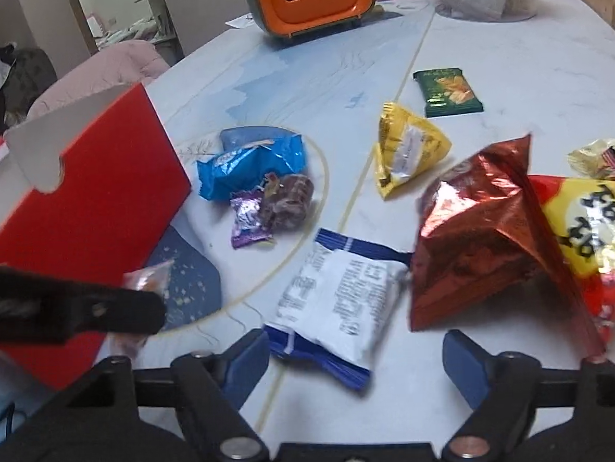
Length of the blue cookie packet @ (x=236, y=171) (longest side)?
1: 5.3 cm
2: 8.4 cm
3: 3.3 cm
2: 8.4 cm

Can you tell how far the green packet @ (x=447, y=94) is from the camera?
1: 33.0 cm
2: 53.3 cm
1: 33.0 cm

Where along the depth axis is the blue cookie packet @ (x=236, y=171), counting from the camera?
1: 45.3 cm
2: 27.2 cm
2: 27.2 cm

